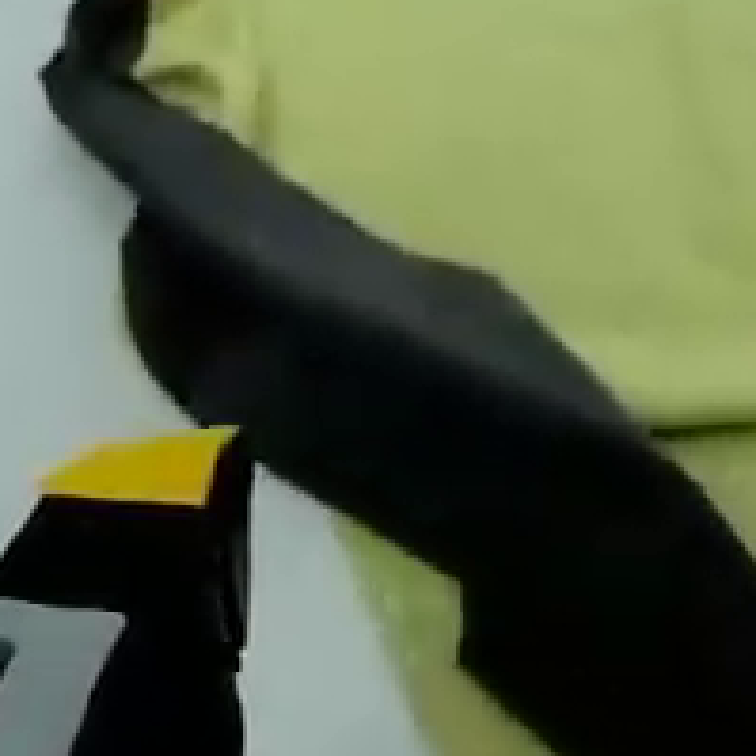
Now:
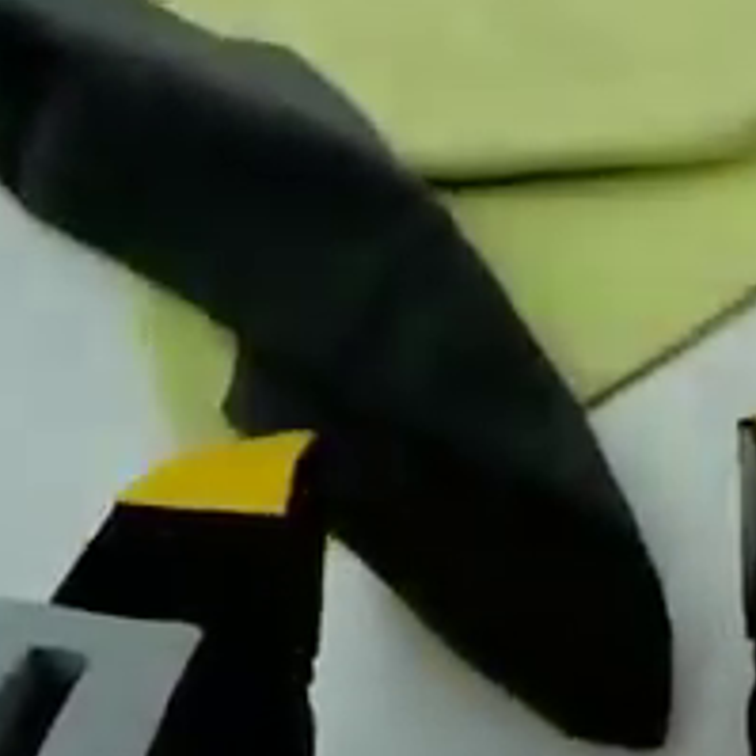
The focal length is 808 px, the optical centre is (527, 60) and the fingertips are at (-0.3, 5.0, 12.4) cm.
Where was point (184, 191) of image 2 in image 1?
[399, 445]
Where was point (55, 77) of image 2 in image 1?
[248, 322]
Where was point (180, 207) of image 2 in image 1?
[394, 459]
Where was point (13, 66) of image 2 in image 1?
[190, 296]
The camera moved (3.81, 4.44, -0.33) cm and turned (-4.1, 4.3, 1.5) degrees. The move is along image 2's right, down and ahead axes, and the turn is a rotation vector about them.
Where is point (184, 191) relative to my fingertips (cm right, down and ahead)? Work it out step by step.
Match in image 1: (399, 445)
Lens distortion: too large to triangulate
Depth ≈ 17.1 cm
Right of the camera ≈ -7.8 cm
Down from the camera ≈ 3.0 cm
Offset = (right, down, depth) - fingertips = (-7.8, 3.0, 17.1) - (-0.3, 5.0, 12.4) = (-7.5, -2.0, 4.7) cm
Between the fingers? no
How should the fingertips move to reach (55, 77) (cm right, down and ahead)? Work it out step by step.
Match in image 1: (248, 322)
Lens distortion: too large to triangulate
Depth ≈ 18.9 cm
Right of the camera ≈ -12.6 cm
Down from the camera ≈ 0.5 cm
Offset = (right, down, depth) - fingertips = (-12.6, 0.5, 18.9) - (-0.3, 5.0, 12.4) = (-12.3, -4.5, 6.5) cm
Between the fingers? no
